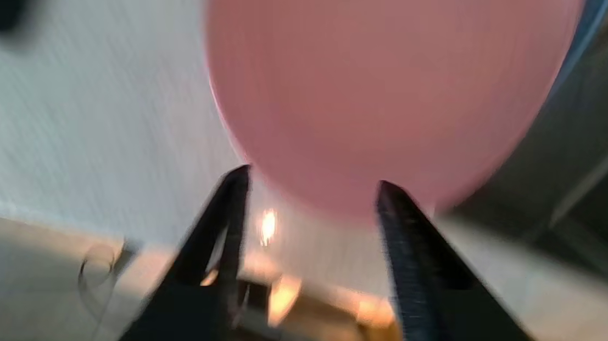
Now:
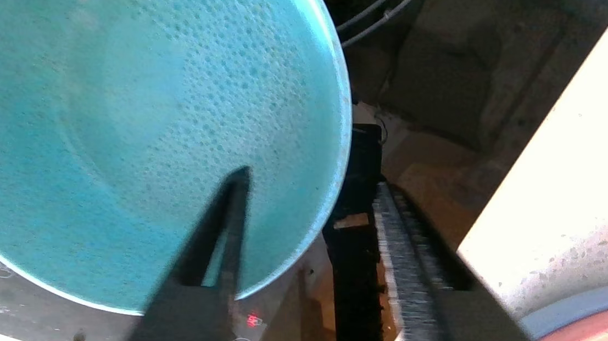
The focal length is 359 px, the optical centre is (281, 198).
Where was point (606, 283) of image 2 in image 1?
out of view
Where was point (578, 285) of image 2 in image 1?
out of view
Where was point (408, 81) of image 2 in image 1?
out of view
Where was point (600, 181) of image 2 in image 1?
out of view
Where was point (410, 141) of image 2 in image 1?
out of view
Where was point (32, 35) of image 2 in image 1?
out of view
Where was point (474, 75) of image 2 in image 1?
out of view
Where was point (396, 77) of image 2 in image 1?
out of view
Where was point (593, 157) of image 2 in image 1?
out of view
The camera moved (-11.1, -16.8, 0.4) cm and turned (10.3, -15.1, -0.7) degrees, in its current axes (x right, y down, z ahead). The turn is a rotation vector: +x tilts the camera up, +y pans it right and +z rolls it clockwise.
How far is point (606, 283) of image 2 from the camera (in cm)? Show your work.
Same point in image 1: out of view, so can't triangulate
Estimated depth: about 16.5 cm
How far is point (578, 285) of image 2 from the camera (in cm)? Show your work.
Same point in image 1: out of view, so can't triangulate
Estimated depth: about 16.7 cm
